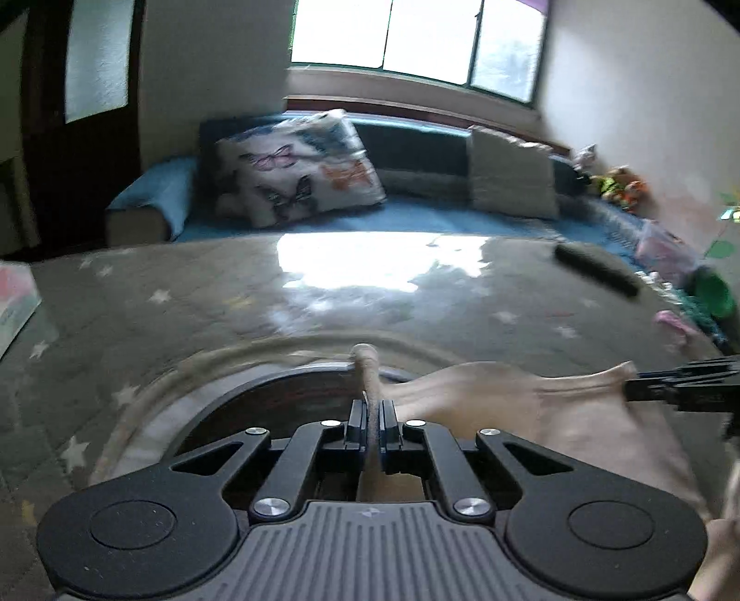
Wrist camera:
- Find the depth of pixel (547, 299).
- 37.5cm
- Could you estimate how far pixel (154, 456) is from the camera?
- 17.0cm
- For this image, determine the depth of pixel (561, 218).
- 182.9cm
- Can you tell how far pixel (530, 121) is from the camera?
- 232.1cm
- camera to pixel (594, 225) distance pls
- 181.7cm
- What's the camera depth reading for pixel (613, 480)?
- 5.6cm
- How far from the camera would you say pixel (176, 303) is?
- 28.4cm
